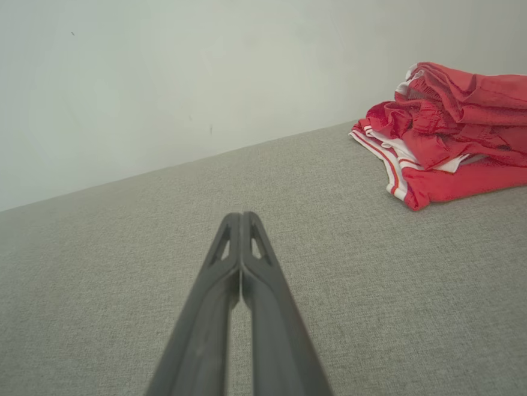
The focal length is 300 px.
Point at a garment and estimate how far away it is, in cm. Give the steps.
Location: (485, 133)
Edges: (482, 75), (503, 189)
Apparent size = √((503 − 482)² + (189 − 75)²) = 116 px
Physical size ≈ 9.3 cm
Distance from the camera = focal length × physical size / apparent size = 300 × 9.3 / 116 = 24.1 cm
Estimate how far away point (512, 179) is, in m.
0.239
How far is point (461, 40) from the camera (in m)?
0.533
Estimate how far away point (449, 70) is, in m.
0.279
